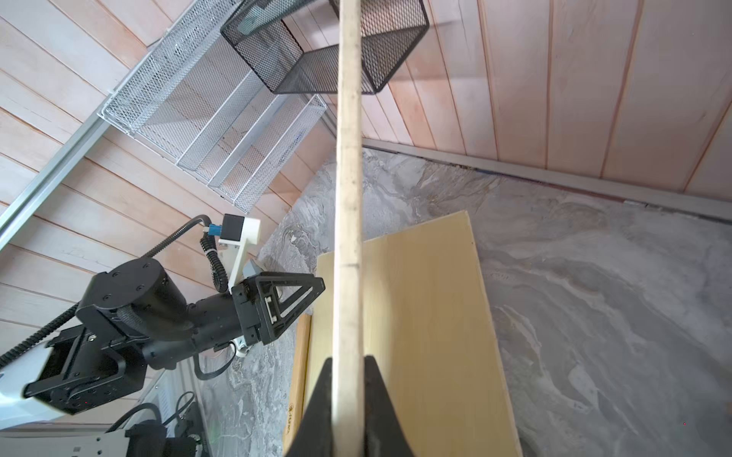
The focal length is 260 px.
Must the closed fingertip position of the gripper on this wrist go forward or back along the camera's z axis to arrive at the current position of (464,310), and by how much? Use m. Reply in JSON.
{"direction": "forward", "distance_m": 0.235}

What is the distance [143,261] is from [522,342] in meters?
0.44

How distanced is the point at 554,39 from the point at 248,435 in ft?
2.40

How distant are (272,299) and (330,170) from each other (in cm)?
51.9

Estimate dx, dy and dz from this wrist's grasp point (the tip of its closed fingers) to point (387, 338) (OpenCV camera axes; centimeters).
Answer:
(5.1, 10.3, 27.7)

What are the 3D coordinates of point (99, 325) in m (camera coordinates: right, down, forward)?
(-0.237, 0.087, 0.240)

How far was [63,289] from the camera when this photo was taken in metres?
0.57

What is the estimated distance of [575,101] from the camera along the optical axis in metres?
0.32

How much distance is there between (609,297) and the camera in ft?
0.97

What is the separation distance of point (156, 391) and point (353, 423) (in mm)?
930

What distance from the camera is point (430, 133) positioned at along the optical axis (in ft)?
1.82

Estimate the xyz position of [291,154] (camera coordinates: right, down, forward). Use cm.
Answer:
(-16.1, -17.7, 67.7)

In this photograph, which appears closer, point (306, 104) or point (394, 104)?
point (394, 104)

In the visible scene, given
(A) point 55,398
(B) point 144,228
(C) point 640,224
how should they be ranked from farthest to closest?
(B) point 144,228, (C) point 640,224, (A) point 55,398

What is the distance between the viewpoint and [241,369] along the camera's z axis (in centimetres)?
57.5

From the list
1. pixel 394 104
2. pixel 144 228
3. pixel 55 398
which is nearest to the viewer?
pixel 55 398

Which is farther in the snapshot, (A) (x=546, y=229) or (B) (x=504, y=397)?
(A) (x=546, y=229)

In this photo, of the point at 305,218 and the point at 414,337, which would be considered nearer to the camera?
the point at 414,337

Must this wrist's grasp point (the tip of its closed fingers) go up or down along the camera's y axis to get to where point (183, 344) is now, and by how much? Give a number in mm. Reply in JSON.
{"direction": "down", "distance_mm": 68}

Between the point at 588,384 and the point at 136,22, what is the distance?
0.89 meters

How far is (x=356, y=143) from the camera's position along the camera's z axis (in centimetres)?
8.1

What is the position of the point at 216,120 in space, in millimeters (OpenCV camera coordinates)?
(-301, -219, 568)

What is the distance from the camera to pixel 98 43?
479 mm

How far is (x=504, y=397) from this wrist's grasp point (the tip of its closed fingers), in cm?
26.3

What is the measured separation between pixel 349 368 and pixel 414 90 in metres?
0.52

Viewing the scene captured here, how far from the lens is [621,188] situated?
0.34 meters

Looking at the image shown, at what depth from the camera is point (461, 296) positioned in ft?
1.12
